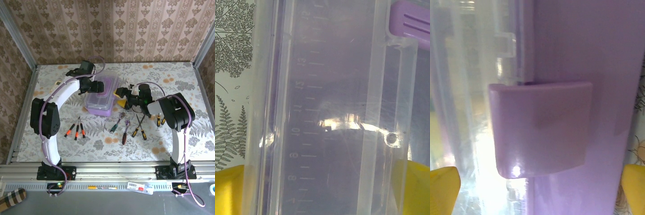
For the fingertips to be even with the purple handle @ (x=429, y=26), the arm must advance 5.5 inches.
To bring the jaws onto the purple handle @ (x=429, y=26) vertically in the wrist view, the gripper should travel 2.7 inches up.
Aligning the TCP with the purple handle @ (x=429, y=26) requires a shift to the right.
